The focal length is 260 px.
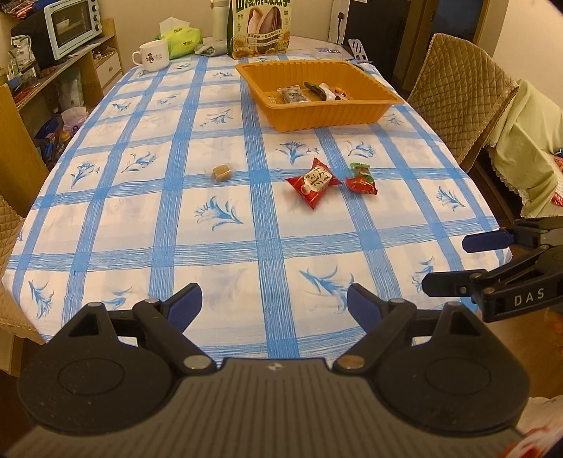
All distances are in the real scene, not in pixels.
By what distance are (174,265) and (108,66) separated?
55.61 inches

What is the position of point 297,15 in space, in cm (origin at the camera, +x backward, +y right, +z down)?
(-108.4, 12.1, -111.5)

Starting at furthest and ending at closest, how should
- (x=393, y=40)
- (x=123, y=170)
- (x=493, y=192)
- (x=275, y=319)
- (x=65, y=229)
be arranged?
(x=493, y=192) > (x=393, y=40) > (x=123, y=170) > (x=65, y=229) > (x=275, y=319)

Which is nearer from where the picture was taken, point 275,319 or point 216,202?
point 275,319

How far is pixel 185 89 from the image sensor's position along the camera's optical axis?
52.0 centimetres

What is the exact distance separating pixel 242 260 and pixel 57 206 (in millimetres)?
311

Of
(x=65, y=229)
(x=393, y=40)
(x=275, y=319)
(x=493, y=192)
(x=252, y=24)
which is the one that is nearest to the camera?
(x=275, y=319)

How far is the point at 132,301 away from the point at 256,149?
0.273 meters

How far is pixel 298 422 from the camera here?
0.134 feet

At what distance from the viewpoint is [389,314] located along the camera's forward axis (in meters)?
0.082

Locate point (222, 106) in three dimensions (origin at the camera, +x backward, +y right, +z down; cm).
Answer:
(-47.0, -10.2, -22.7)

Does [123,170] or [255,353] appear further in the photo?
[123,170]

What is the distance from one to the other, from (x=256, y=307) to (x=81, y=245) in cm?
23.7

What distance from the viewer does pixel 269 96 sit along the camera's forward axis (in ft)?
1.643

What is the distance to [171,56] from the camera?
660 mm

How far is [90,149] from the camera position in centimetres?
38.5

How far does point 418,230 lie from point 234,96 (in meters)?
0.427

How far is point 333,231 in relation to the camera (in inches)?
12.03

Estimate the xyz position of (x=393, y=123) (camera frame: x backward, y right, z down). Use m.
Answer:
(-0.478, 0.246, -0.205)

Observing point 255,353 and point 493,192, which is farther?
point 493,192

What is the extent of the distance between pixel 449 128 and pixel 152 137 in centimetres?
99.4

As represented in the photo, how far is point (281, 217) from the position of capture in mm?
313

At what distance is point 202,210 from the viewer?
1.028 ft
